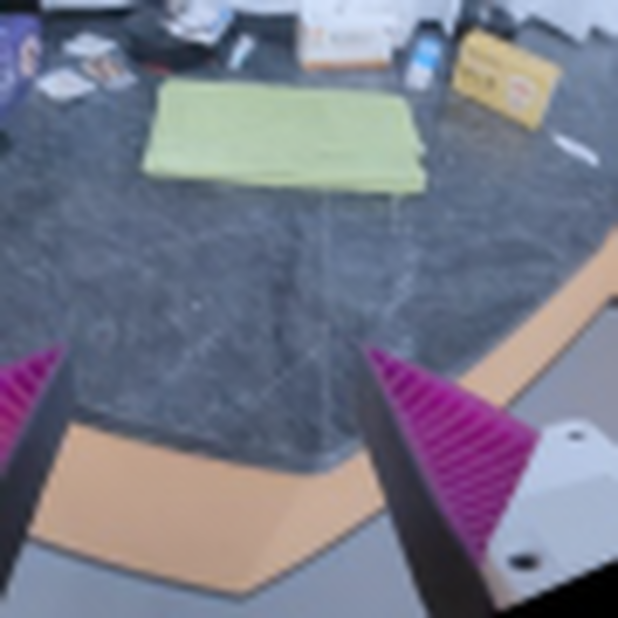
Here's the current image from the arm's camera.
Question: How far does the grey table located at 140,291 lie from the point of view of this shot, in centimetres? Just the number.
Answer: 60.6

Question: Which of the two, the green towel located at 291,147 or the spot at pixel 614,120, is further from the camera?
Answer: spot at pixel 614,120

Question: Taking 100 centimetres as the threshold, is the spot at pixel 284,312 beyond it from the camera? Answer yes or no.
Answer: No.

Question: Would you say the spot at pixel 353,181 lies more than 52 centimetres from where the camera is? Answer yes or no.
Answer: Yes.

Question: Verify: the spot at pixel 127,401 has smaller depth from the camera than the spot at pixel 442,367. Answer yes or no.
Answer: Yes.

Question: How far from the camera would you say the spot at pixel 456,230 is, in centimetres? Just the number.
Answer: 74.3

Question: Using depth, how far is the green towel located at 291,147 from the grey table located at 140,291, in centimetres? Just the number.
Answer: 29.9

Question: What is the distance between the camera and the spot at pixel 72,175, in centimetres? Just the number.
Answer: 69.4

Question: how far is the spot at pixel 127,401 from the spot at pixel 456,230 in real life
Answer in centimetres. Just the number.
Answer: 44.7

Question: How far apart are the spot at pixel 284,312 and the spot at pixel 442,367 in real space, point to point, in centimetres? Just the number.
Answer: 17.2

